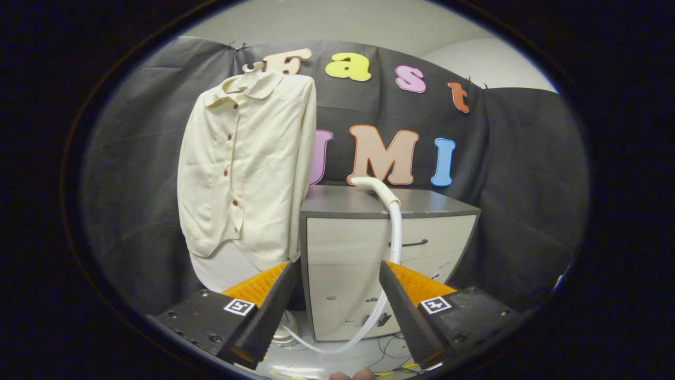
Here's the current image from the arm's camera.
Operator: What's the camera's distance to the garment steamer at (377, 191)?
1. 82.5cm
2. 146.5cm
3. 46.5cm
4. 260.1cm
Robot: 3
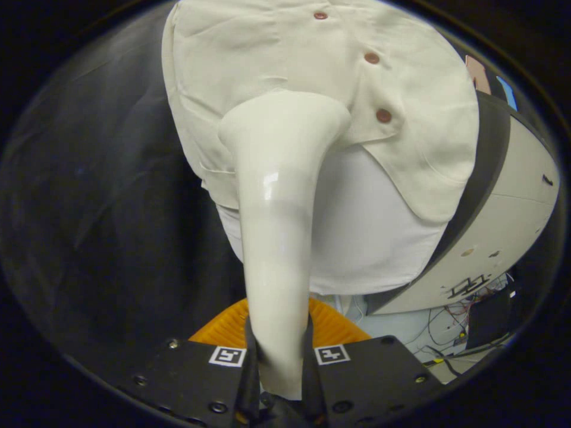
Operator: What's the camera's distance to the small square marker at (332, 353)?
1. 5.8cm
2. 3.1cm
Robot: 1
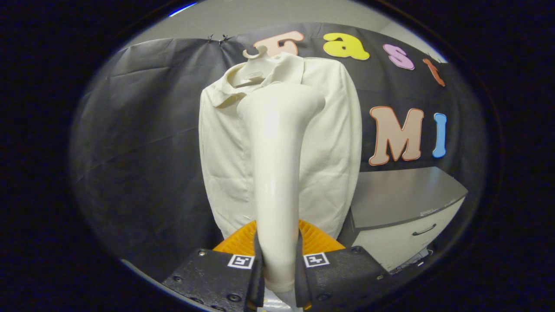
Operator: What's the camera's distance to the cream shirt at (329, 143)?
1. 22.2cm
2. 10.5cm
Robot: 1
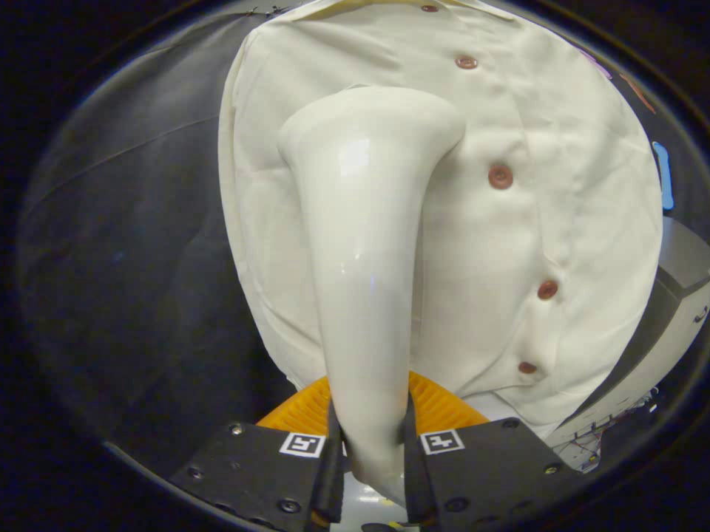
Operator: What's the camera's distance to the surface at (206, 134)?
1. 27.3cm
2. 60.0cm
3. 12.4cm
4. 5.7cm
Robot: 1
